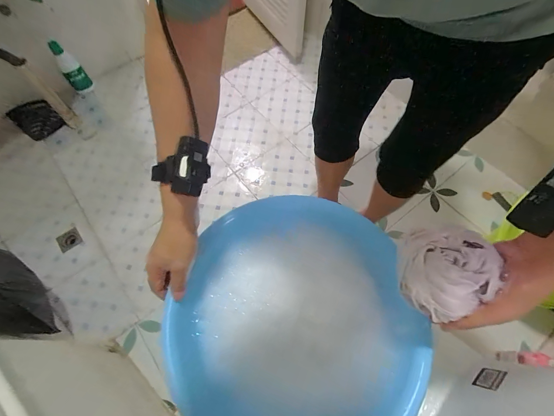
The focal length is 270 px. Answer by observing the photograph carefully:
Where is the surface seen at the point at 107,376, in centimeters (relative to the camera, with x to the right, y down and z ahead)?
(-46.7, 46.3, 74.6)

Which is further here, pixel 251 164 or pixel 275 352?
pixel 251 164

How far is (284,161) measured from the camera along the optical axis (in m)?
1.243

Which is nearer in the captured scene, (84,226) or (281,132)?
(84,226)

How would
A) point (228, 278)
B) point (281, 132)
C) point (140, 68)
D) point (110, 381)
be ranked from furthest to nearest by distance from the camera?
point (140, 68) → point (281, 132) → point (110, 381) → point (228, 278)

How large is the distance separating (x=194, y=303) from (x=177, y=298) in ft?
0.123

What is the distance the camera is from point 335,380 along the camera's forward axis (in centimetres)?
39.7

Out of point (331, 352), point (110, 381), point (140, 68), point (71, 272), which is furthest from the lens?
point (140, 68)

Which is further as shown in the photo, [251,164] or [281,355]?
[251,164]

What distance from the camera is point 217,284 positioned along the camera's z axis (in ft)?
1.544

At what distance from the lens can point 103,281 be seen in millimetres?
992

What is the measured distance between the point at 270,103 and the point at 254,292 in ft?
3.830

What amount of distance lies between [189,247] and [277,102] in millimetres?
1210

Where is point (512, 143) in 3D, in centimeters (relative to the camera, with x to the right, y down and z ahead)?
(98.0, -26.8, 113.2)

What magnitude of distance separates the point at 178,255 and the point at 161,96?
204 millimetres

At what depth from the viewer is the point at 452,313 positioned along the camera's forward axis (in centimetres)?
29.3

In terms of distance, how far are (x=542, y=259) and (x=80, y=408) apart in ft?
3.117

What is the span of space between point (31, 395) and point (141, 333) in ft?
1.095

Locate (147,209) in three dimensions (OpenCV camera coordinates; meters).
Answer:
(-0.565, 0.007, 1.185)

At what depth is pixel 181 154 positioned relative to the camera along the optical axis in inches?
12.47

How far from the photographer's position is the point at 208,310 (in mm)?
459

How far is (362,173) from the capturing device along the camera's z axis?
117.5cm

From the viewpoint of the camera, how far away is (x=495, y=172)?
1158 mm
